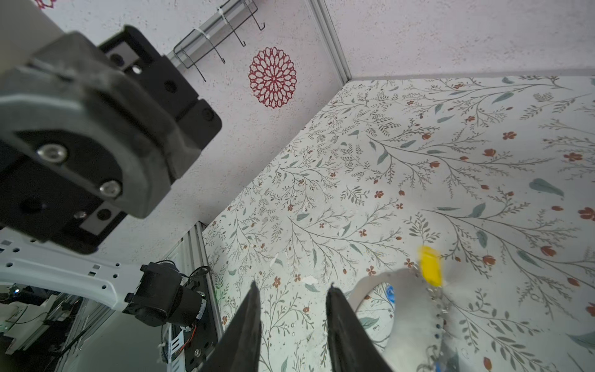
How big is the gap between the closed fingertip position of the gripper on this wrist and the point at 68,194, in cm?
11.4

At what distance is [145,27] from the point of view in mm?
499

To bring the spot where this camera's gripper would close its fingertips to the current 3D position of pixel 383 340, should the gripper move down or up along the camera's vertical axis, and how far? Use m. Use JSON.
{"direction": "down", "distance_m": 0.137}

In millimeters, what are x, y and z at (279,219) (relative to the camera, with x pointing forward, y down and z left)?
(501, 88, 39)

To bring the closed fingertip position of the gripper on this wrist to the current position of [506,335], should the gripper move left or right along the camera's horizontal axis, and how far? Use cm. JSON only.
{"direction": "right", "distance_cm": 21.5}

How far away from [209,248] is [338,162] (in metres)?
0.419

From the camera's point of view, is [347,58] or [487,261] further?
[347,58]

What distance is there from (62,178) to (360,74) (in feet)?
2.679

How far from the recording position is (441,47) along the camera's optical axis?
19.47 inches

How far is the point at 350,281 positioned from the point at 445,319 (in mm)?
121

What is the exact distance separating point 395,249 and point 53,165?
0.358 meters

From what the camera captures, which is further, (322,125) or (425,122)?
(322,125)

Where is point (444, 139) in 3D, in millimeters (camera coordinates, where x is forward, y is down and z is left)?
(390, -72, -279)

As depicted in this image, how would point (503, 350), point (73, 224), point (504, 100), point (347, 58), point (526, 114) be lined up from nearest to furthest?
point (73, 224)
point (503, 350)
point (526, 114)
point (504, 100)
point (347, 58)

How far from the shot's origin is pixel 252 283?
16.59 inches

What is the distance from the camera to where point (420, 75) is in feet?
1.861

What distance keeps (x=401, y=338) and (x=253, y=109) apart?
65.2 cm

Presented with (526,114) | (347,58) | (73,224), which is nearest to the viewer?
(73,224)

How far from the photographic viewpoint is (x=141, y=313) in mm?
348

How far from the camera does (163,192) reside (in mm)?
103

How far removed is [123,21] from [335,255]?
0.669 meters

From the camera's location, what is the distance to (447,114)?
0.421 metres

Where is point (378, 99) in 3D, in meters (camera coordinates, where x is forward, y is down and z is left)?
(0.582, -0.211, -0.231)

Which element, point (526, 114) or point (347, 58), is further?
point (347, 58)

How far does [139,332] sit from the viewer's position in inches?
20.76

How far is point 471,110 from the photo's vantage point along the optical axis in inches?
15.59

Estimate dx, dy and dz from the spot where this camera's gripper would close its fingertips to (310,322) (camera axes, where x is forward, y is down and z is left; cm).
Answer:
(22.6, 15.4, -2.4)
